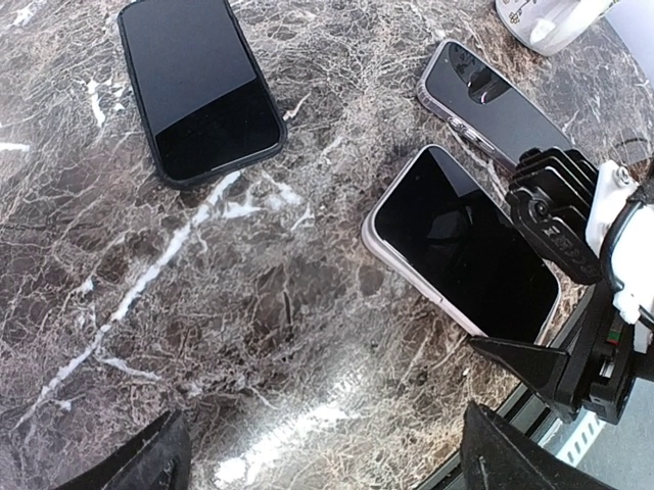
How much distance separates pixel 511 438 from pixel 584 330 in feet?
0.32

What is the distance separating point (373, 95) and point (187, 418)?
225mm

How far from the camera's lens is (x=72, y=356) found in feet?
0.51

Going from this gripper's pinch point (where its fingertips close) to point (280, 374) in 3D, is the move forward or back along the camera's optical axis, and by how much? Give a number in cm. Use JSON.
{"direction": "forward", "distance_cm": 8.5}

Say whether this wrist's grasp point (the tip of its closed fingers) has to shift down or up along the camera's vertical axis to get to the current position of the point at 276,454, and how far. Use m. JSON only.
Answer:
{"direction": "down", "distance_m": 0.061}

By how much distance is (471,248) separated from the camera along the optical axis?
195mm

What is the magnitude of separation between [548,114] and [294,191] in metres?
0.24

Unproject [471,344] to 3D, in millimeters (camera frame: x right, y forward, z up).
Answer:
(93, 194, -60)

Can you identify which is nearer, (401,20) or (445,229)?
(445,229)

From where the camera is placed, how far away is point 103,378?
15.7 cm

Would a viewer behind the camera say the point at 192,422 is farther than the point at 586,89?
No

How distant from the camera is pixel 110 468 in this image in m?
0.06

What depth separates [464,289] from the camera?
0.626ft

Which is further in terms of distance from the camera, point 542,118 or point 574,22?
point 542,118

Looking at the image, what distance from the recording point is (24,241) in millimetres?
157

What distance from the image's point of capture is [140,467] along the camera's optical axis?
0.210 feet

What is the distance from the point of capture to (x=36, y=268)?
6.18 inches

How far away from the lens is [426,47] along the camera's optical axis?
234mm

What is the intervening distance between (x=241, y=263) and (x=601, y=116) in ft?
1.29

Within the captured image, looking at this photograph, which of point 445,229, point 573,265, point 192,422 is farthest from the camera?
point 445,229

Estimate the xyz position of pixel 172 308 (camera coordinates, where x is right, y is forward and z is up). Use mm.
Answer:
(-77, 172, -33)

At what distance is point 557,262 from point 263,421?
16.0 cm

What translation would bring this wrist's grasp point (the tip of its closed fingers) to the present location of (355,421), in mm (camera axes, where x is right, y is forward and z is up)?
(18, 89, -45)

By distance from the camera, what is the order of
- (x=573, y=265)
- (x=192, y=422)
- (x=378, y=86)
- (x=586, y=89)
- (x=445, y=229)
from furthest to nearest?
1. (x=586, y=89)
2. (x=378, y=86)
3. (x=445, y=229)
4. (x=192, y=422)
5. (x=573, y=265)

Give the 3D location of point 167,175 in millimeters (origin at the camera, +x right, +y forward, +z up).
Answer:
(-80, 171, 38)

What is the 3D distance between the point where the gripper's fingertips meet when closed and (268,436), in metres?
0.10

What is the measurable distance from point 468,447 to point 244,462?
13.2 centimetres
